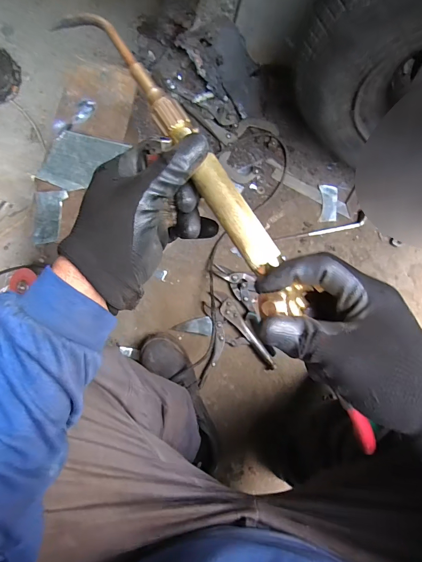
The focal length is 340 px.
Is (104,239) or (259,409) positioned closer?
(104,239)

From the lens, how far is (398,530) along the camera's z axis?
1.121ft

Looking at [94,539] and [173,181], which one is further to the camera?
[94,539]

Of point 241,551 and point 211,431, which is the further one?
point 211,431

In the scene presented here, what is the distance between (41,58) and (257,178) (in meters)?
0.663

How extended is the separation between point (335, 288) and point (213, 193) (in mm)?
120

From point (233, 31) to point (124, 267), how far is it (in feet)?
2.581

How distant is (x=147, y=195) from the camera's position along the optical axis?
25.2 cm

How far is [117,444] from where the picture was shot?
1.191ft

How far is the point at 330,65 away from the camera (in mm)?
466

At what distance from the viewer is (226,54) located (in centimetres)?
80.5

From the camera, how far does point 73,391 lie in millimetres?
270

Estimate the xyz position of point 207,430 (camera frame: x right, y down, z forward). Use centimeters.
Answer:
(-0.6, 27.4, 62.7)

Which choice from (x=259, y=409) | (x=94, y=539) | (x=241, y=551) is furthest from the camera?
(x=259, y=409)

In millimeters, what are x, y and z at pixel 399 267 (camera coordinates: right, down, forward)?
(429, -31, 781)

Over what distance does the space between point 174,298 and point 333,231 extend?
0.404 meters

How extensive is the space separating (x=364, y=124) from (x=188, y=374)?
55.9 cm

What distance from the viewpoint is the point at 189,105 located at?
842mm

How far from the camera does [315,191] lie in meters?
0.810

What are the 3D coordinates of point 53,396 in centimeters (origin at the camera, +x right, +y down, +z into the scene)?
(-12.1, 8.9, 26.4)

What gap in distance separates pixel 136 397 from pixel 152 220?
253 mm

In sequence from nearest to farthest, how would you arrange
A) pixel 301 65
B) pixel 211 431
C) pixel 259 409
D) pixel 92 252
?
1. pixel 92 252
2. pixel 301 65
3. pixel 211 431
4. pixel 259 409

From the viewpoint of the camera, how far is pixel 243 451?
0.747 m
